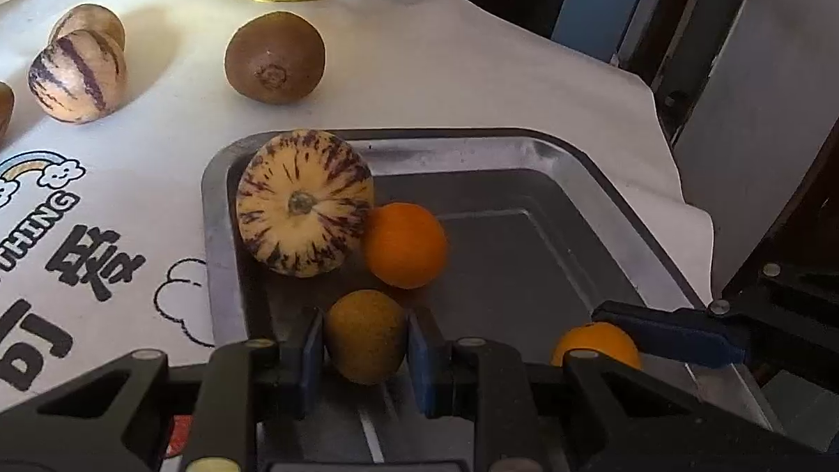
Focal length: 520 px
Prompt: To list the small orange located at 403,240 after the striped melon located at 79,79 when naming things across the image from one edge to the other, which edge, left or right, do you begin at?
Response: Left.

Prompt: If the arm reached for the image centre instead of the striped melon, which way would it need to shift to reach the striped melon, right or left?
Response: Left.

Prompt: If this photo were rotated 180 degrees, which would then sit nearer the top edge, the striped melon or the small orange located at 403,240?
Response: The small orange.

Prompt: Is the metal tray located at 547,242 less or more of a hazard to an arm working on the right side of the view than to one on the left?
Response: More.

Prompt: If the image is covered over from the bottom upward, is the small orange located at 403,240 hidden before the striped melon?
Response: Yes.

